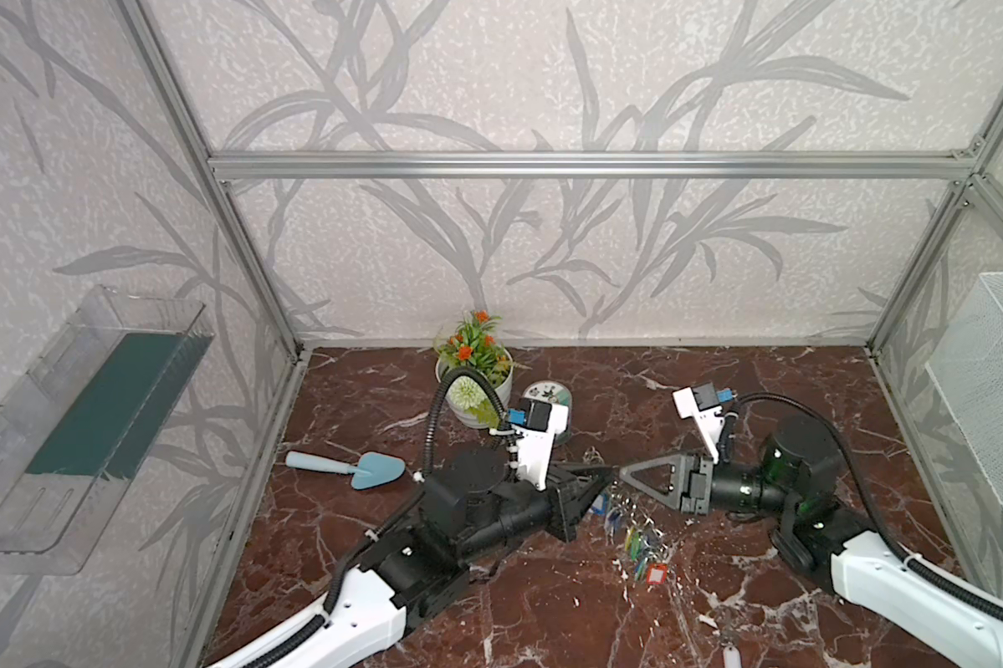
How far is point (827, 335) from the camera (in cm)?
128.5
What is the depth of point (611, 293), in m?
1.20
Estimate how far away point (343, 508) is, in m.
1.01
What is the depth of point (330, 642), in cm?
49.0
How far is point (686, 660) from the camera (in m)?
0.85
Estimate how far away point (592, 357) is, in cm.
122.3
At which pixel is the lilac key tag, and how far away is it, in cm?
(733, 663), 84.9 cm
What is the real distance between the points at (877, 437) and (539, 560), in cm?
64.7
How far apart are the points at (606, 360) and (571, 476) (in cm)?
61.2
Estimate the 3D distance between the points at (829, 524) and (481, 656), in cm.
50.0
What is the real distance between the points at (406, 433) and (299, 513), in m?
0.22
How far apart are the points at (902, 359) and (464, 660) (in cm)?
99.4
